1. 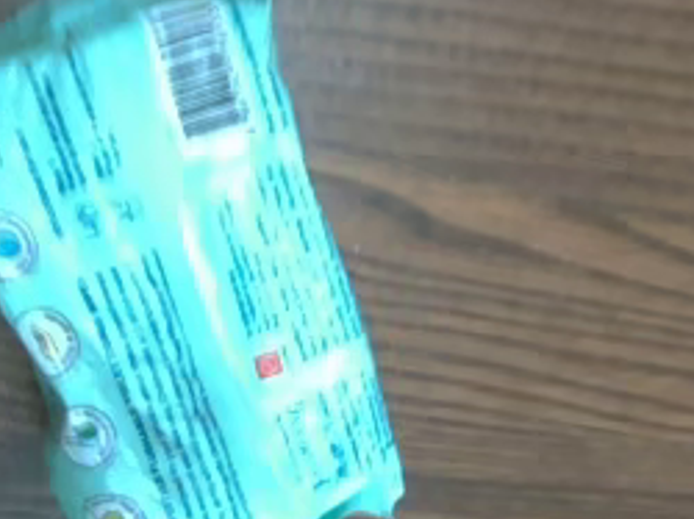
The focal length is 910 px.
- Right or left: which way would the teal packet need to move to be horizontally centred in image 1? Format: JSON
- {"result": "right"}
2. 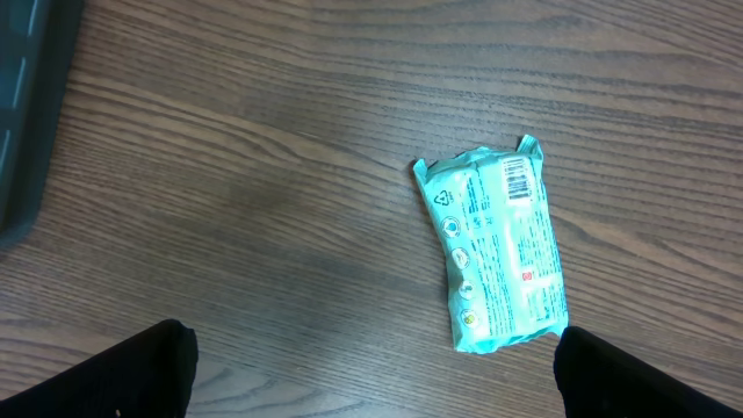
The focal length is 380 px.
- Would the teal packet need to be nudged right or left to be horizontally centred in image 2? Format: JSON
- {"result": "left"}
